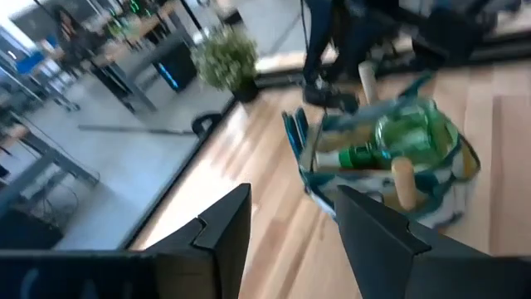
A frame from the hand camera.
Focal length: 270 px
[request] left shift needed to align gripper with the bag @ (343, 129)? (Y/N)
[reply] N
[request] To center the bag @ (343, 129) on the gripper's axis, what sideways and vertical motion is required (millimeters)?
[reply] right by 92 millimeters, then down by 41 millimeters
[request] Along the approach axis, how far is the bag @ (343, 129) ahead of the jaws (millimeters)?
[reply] roughly 254 millimeters
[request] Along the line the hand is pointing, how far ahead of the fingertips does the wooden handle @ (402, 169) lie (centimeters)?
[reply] roughly 12.2 centimeters
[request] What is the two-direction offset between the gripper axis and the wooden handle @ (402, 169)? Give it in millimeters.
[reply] right by 110 millimeters, then down by 41 millimeters
